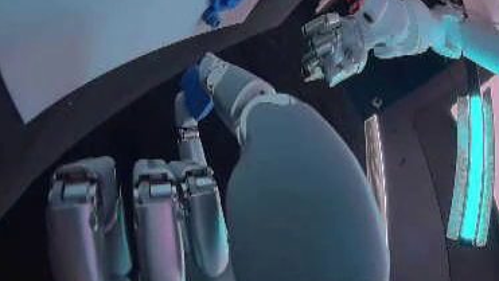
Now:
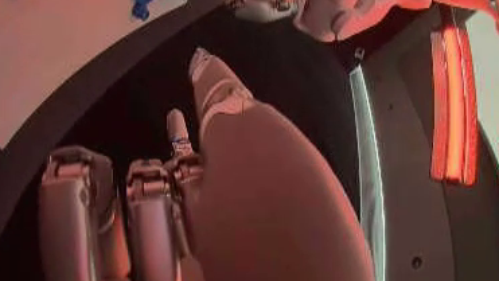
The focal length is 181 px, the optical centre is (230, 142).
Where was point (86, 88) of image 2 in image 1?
[133, 81]
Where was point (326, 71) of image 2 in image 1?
[343, 116]
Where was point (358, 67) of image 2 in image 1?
[374, 117]
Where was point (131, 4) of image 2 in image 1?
[204, 6]
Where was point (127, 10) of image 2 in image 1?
[199, 11]
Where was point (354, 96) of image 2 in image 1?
[367, 144]
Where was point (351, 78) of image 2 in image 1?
[366, 127]
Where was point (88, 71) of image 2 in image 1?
[141, 64]
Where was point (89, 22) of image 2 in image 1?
[164, 8]
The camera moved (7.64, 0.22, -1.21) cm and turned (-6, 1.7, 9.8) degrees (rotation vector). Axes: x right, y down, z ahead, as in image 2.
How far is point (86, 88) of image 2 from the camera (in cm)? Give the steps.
In image 1: (133, 81)
Lens distortion: too large to triangulate
Estimated depth ≈ 23.6 cm
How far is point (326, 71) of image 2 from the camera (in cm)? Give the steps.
In image 1: (343, 116)
Lens distortion: too large to triangulate
Estimated depth ≈ 175.2 cm
